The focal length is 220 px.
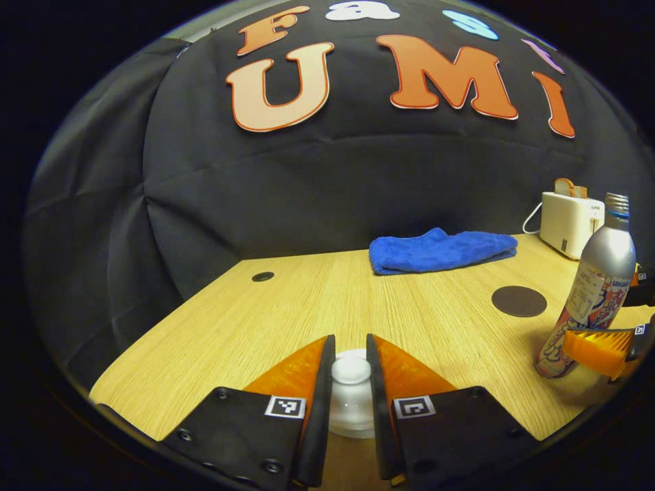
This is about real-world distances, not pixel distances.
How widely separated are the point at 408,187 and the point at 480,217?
22.7 cm

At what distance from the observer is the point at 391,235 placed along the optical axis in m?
0.55

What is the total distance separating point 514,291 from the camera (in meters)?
0.25

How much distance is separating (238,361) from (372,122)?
574 millimetres

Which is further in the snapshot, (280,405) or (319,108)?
(319,108)

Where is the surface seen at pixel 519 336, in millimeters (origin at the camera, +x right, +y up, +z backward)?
(225, -124, -161)

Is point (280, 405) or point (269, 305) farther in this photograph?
point (269, 305)

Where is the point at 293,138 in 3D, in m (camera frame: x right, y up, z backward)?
(-0.091, 0.300, -0.481)

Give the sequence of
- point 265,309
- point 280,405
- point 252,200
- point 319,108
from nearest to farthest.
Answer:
point 280,405 < point 265,309 < point 319,108 < point 252,200

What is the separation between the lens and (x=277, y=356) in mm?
231

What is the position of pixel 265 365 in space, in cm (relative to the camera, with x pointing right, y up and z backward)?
(-7.8, -16.0, -21.6)

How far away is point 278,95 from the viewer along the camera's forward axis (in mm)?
431

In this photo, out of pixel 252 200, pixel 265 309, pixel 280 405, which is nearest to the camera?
pixel 280 405

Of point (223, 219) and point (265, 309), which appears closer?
point (265, 309)

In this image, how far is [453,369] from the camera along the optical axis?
15.8cm

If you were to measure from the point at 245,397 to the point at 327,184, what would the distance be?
1.697 feet

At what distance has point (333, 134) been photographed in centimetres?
45.9

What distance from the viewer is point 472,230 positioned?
49.9 cm

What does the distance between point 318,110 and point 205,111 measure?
35.4cm

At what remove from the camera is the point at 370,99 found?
0.40 m

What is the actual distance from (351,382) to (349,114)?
1.804 ft

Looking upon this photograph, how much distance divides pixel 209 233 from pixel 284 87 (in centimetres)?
52.2

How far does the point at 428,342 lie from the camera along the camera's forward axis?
21.0 cm
